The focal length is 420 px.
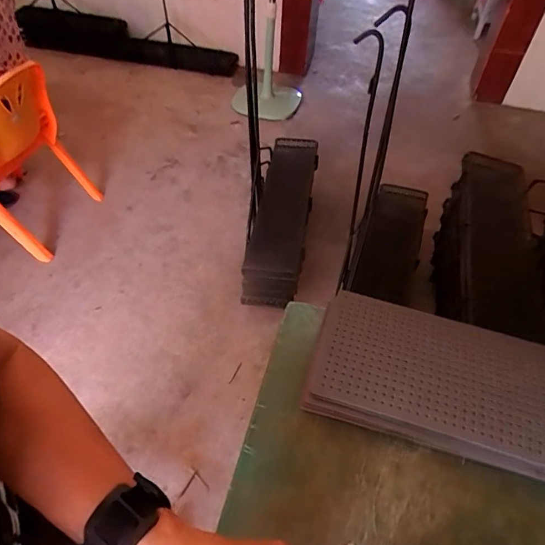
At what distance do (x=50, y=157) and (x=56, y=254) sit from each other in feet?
1.226

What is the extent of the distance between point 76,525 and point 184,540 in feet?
0.243

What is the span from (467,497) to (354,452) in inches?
4.30

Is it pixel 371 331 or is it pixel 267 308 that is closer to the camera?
pixel 371 331

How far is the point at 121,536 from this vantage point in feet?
0.827

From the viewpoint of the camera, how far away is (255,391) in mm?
1058

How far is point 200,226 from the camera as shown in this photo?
1386 mm

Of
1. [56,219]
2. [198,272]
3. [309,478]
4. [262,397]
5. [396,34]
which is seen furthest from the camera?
[396,34]

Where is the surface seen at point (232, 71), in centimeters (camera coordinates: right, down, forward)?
(-17.1, -86.6, 180.3)

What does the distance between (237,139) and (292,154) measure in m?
0.359

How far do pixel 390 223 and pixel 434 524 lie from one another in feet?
3.710

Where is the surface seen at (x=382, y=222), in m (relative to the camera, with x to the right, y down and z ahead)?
(0.376, -0.172, 1.431)

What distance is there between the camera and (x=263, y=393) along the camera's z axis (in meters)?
0.451

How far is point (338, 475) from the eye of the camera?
40.3 centimetres

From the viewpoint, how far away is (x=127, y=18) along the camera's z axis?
180.1cm

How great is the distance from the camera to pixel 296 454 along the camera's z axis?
16.17 inches

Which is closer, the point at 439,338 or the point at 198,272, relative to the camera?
the point at 439,338

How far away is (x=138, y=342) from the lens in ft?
3.645

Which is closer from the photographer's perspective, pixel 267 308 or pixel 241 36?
pixel 267 308

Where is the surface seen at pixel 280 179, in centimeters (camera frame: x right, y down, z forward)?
(2.8, -31.8, 143.3)

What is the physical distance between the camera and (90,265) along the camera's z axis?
126.9 centimetres

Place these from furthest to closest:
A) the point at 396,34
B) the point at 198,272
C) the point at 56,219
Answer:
the point at 396,34 > the point at 56,219 > the point at 198,272

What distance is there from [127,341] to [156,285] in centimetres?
20.1
